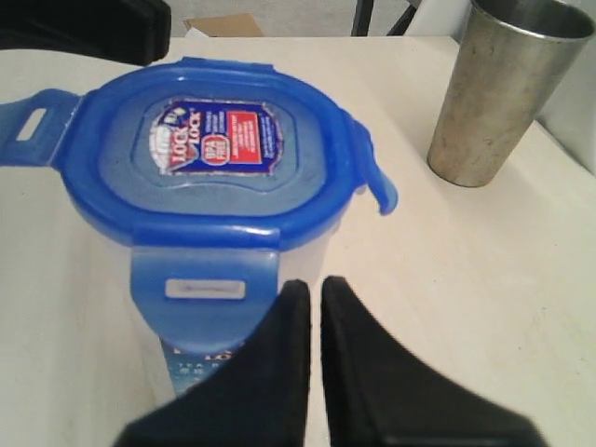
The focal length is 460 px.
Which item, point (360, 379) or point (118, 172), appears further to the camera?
point (118, 172)

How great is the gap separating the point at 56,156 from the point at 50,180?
26.1 cm

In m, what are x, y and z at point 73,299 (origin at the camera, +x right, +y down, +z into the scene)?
(-0.139, 0.059, 0.286)

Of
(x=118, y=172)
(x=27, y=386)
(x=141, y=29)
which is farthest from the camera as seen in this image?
(x=27, y=386)

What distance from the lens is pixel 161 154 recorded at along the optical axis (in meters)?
0.13

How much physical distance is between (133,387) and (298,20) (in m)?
2.07

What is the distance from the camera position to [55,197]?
341mm

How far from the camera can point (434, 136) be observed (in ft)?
1.36

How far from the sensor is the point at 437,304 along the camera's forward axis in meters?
0.32

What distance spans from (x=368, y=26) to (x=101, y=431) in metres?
0.99

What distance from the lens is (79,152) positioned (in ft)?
0.41

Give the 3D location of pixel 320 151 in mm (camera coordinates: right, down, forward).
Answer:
(7, -16, 136)

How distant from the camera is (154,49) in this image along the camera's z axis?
160 millimetres

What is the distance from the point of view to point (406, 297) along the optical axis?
12.50 inches

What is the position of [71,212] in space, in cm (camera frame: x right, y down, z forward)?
(-16.3, 0.6, 33.3)

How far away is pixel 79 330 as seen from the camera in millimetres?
273

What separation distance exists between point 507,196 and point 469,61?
130 mm

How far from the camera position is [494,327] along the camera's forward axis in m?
0.31

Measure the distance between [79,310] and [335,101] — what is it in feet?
1.05

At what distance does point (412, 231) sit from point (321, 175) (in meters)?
0.25

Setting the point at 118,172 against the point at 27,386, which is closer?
the point at 118,172

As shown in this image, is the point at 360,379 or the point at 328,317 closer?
the point at 360,379

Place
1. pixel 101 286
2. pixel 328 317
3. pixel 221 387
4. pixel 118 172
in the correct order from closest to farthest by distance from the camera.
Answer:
pixel 221 387 → pixel 328 317 → pixel 118 172 → pixel 101 286
